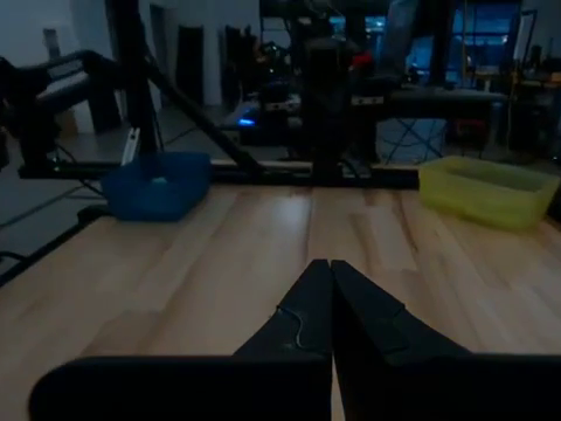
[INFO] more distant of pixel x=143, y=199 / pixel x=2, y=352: Pixel x=143, y=199.
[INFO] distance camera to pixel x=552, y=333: 339 mm.
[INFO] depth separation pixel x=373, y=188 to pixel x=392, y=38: 417 mm.
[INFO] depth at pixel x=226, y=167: 793 mm.
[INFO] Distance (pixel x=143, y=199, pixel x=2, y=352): 284 mm.
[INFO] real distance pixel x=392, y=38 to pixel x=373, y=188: 663 mm.
